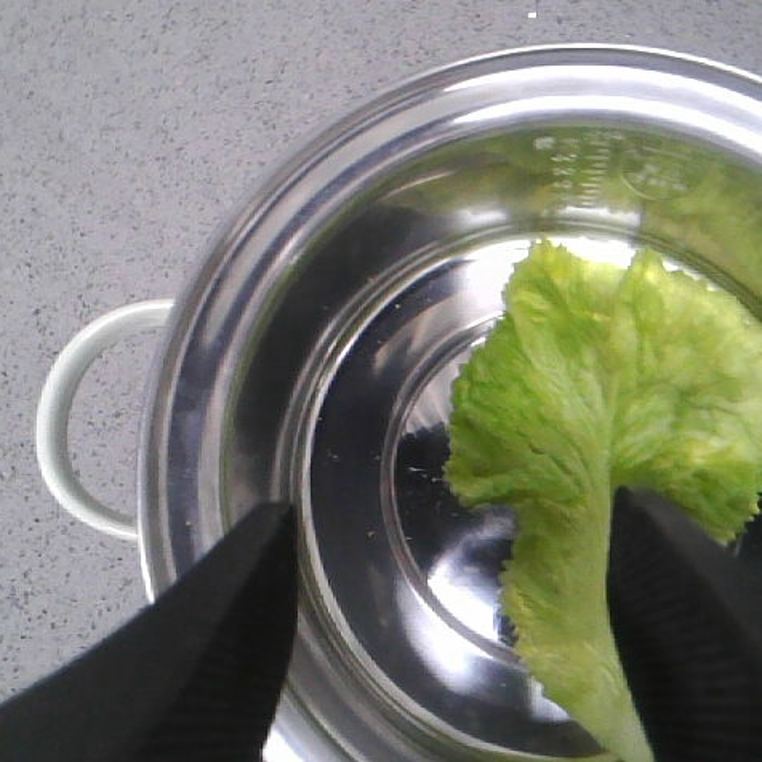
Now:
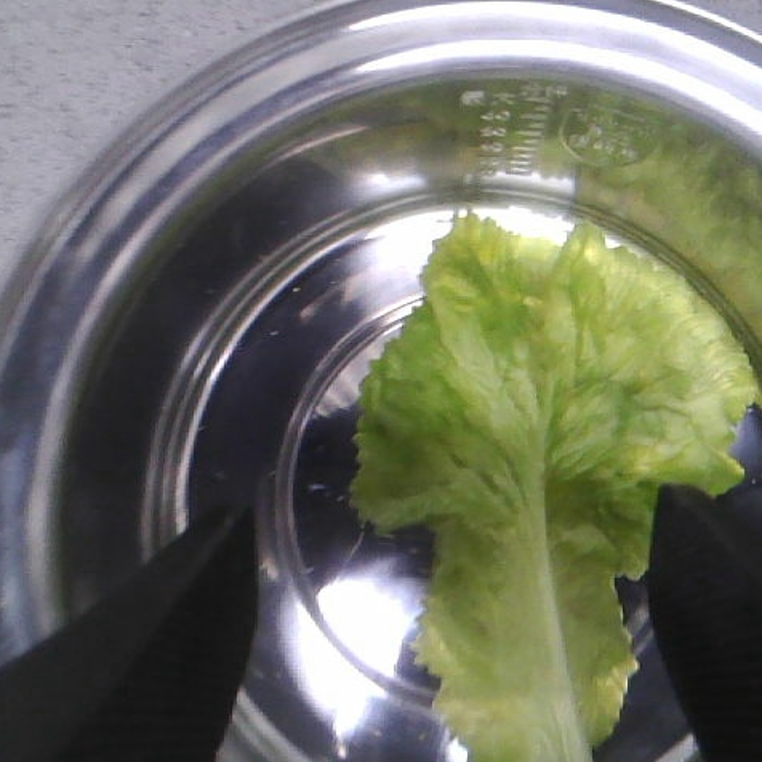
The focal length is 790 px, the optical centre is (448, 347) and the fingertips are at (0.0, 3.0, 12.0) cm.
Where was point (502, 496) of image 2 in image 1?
[573, 477]
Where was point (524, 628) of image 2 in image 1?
[591, 587]
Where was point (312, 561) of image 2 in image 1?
[411, 530]
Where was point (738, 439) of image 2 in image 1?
out of view
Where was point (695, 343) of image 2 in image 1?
[746, 354]
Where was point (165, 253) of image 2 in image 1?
[299, 270]
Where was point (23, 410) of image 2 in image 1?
[201, 379]
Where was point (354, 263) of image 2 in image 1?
[446, 284]
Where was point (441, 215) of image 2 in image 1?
[520, 243]
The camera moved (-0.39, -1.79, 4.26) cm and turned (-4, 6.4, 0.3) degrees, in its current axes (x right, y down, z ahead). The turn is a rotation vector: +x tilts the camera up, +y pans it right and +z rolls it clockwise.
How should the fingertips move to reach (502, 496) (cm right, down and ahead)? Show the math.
In image 1: (573, 477)
Lens distortion: small
Without the rotation = (573, 477) rotated by (4, -6.4, -0.3) degrees = (484, 419)
Shift in y = 419 − 496 = -77 px
Pixels from centre = 419 − 347 = 72 px
Depth = (focal length × move down − pixels from centre × move ahead) ÷ shift = (790 × (-1.79) − 72 × 4.26) ÷ (-77) = (-1414.1 − 306.72) ÷ (-77) = -1720.82 ÷ (-77) = 22.3 cm
Right of the camera = (x − centre x) × depth ÷ focal length = (502 − 448) × 22.3 ÷ 790 = 1.5 cm
Down from the camera = (y − centre y) × depth ÷ focal length = (496 − 347) × 22.3 ÷ 790 = 4.2 cm
From the fingertips = (right, down, depth) − fingertips = (1.5, 4.2, 22.3) − (0.0, 3.0, 12.0) = (1.5, 1.2, 10.3) cm
Between the fingers? no
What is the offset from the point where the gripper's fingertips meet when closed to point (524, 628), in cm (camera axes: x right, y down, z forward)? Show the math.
In image 1: (591, 587)
Lens distortion: small
Without the rotation = (591, 587) rotated by (4, -6.4, -0.3) degrees = (501, 525)
Shift in y = 525 − 628 = -103 px
Pixels from centre = 525 − 347 = 178 px
Depth = (focal length × move down − pixels from centre × move ahead) ÷ shift = (790 × (-1.79) − 178 × 4.26) ÷ (-103) = (-1414.1 − 758.28) ÷ (-103) = -2172.38 ÷ (-103) = 21.1 cm
Right of the camera = (x − centre x) × depth ÷ focal length = (524 − 448) × 21.1 ÷ 790 = 2.0 cm
Down from the camera = (y − centre y) × depth ÷ focal length = (628 − 347) × 21.1 ÷ 790 = 7.5 cm
From the fingertips = (right, down, depth) − fingertips = (2.0, 7.5, 21.1) − (0.0, 3.0, 12.0) = (2.0, 4.5, 9.1) cm
Between the fingers? no
